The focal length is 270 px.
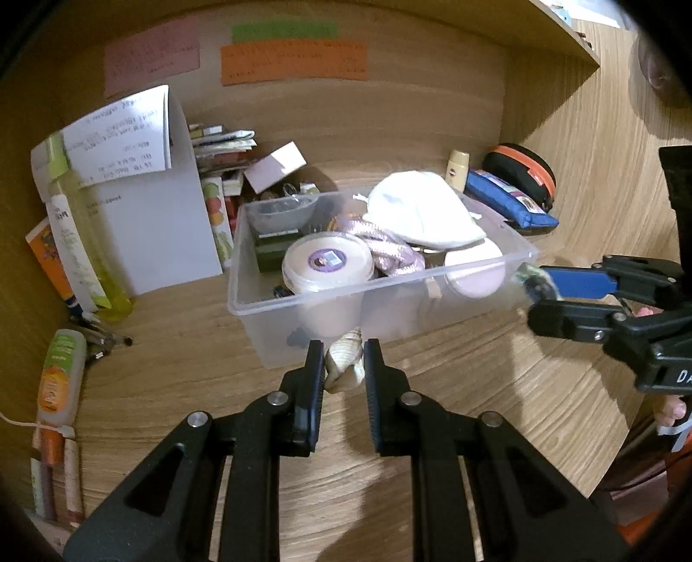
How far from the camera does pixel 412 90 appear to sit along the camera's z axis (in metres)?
0.343

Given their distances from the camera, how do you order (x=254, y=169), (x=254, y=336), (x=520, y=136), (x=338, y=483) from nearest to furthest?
(x=338, y=483)
(x=254, y=336)
(x=254, y=169)
(x=520, y=136)

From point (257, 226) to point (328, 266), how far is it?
5.12 inches

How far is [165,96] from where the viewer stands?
0.125 m

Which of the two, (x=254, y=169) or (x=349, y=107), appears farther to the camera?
(x=349, y=107)

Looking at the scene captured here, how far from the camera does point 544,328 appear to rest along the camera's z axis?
9.9 centimetres

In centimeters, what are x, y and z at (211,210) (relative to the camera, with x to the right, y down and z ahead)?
(-14.5, -7.4, 25.4)

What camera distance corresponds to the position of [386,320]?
0.196 m

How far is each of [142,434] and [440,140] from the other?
57.2 cm

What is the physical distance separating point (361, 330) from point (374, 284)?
0.047m

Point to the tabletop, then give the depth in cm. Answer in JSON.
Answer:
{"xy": [456, 406], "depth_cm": 17.0}

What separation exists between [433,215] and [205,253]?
23.7cm

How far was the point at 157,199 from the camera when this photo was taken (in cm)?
20.9

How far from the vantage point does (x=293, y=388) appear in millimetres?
88

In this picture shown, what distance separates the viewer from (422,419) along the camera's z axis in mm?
68

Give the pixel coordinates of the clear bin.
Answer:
(389, 285)

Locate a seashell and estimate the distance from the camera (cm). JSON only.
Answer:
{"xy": [341, 365], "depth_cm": 11.5}

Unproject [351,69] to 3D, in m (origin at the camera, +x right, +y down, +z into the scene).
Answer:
(0.009, -0.304, 0.297)

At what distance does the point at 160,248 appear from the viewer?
23.9cm

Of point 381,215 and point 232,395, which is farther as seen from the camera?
point 381,215
